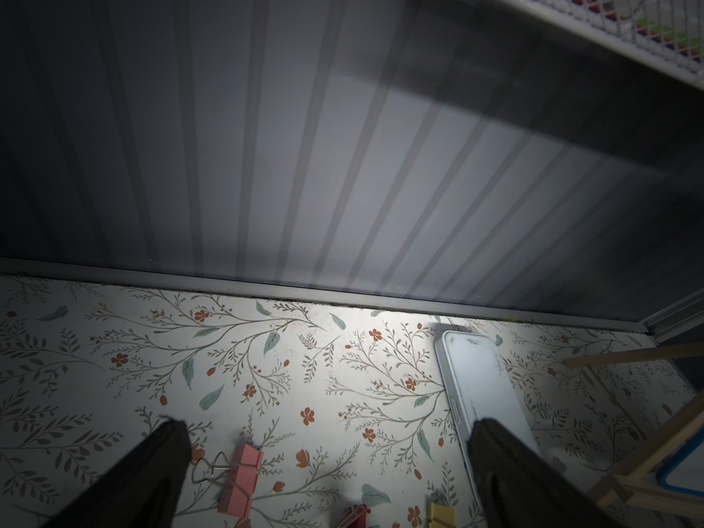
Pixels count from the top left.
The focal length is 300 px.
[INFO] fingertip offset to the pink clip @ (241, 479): Left by 3.1in; down by 7.9in; forward by 3.9in.
